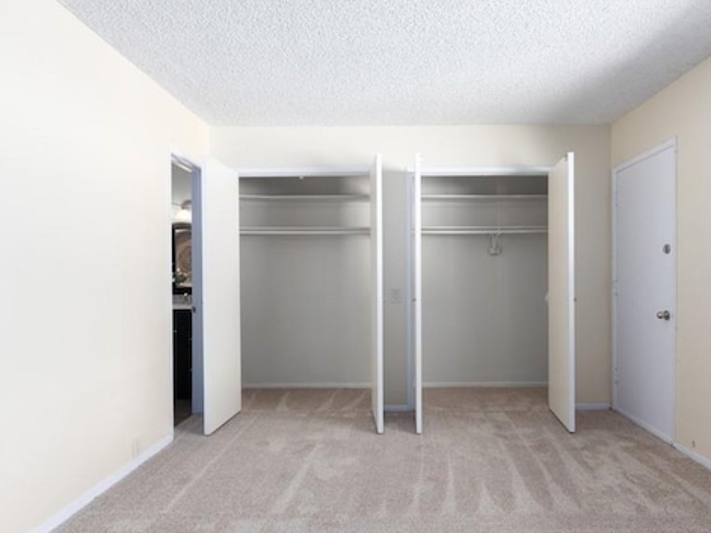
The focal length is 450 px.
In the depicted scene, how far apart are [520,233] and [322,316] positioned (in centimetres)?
234

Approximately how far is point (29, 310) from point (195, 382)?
2.13m

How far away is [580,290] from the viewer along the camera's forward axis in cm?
376

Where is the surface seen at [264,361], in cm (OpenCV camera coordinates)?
(-97, 105, 497)

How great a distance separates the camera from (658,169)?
120 inches

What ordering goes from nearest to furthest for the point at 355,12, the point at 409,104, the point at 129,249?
the point at 355,12, the point at 129,249, the point at 409,104

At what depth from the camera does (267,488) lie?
249 centimetres

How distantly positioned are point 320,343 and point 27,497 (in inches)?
120

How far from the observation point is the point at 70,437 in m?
2.31

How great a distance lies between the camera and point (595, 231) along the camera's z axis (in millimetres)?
3762

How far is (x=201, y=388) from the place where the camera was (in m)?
4.04

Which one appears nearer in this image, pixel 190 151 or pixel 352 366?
pixel 190 151

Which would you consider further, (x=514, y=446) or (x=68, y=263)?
(x=514, y=446)

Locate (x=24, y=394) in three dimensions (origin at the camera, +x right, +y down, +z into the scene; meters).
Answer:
(-1.42, 0.56, 2.06)

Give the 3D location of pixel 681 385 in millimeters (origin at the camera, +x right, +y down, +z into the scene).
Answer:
(2171, 795, 2746)

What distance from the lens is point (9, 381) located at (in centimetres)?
199

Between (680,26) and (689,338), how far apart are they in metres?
1.84

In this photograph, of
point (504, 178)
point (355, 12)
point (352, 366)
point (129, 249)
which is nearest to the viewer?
point (355, 12)

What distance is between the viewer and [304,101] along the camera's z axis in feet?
11.3

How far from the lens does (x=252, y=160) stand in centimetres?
410

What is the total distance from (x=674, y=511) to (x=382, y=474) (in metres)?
1.51

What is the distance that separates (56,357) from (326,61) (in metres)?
2.15

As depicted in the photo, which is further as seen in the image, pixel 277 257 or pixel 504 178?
pixel 277 257
